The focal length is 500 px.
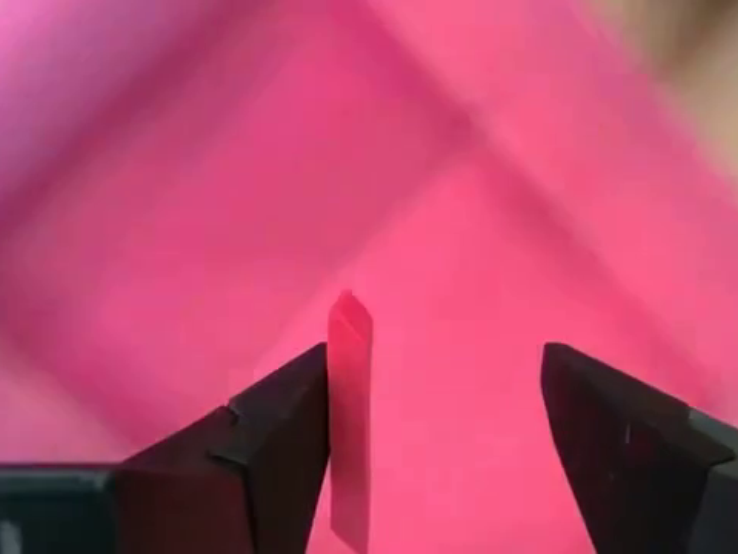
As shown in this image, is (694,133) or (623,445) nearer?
(623,445)

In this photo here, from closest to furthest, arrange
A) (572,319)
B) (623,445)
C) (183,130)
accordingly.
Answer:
(623,445)
(183,130)
(572,319)

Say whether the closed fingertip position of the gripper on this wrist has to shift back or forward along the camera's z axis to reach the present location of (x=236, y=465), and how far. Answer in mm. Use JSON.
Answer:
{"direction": "back", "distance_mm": 50}

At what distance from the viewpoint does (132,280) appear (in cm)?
16.7

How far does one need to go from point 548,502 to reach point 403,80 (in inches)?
6.57

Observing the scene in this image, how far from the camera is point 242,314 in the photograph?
0.17 metres

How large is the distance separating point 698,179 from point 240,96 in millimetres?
174

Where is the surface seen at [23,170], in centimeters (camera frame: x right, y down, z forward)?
(-10.3, -3.2, 15.6)

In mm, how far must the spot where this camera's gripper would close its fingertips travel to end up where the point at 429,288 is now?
71

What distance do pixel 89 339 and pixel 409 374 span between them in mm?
107

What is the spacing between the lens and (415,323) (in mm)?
178

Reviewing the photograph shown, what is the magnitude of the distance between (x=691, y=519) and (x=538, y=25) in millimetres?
168

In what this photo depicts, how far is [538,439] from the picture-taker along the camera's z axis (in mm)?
187

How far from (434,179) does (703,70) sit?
117 mm

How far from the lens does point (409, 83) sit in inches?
6.72

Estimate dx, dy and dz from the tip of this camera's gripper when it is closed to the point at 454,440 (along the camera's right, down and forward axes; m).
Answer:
(0.014, 0.041, 0.075)

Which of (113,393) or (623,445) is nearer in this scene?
(623,445)

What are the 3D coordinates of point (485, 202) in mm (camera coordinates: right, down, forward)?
(42, -27, 177)

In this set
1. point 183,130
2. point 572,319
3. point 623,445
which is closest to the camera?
point 623,445

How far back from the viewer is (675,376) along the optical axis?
191 millimetres

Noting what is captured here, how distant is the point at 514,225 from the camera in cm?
17.9

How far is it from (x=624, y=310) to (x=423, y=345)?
8.0 cm

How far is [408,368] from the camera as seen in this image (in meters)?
0.18

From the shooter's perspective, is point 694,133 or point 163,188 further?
point 694,133

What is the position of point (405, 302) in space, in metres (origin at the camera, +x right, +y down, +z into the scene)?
(0.013, 0.009, 0.177)

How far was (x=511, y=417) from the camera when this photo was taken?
18.5cm

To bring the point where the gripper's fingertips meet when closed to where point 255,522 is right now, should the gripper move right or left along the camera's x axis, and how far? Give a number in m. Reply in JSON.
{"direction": "left", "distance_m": 0.032}
